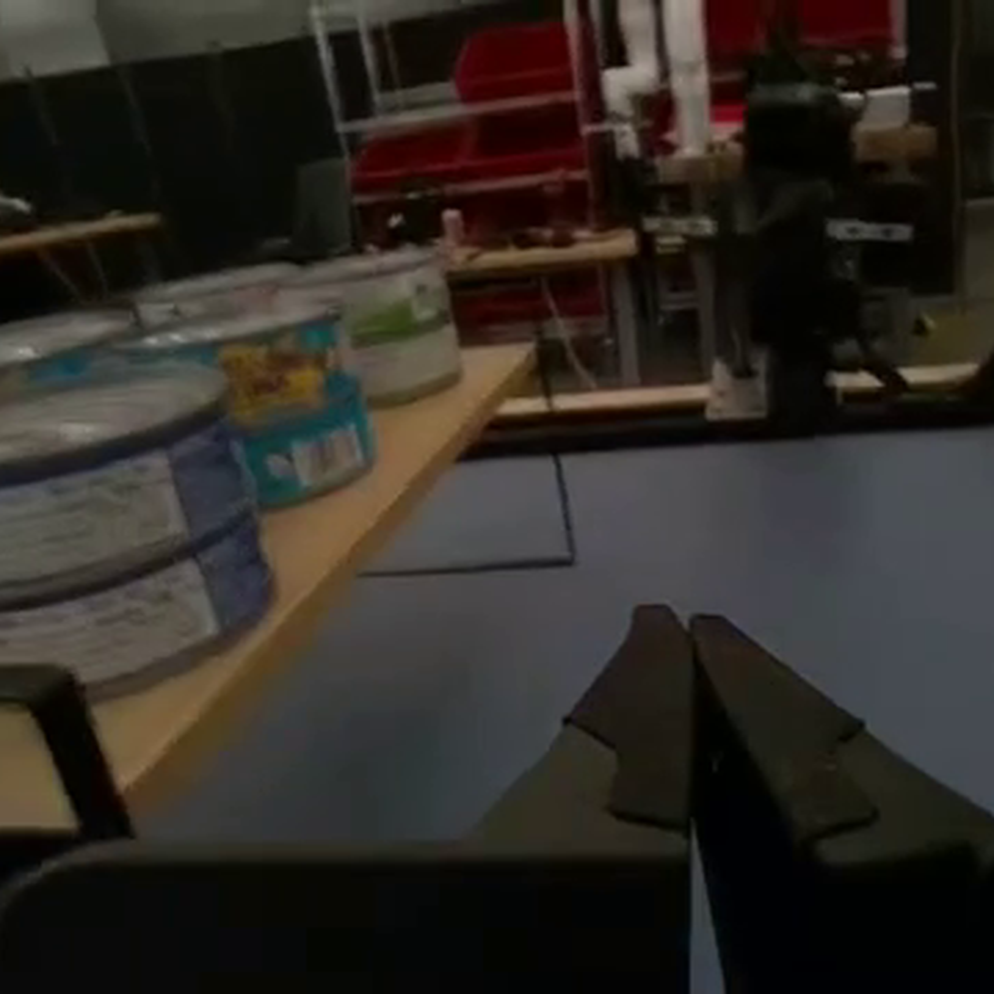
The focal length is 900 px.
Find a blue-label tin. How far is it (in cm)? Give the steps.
Position in the image: (128, 625)
Opposite edges: (100, 583), (129, 684)
Size in pixels = √((129 - 100)² + (684 - 583)²) = 105 px
Real size ≈ 2.7 cm
Depth = focal length · real size / size in pixels = 900 · 2.7 / 105 = 23.1 cm
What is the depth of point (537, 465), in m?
0.774
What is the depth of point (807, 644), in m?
0.467
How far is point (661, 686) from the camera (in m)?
0.084
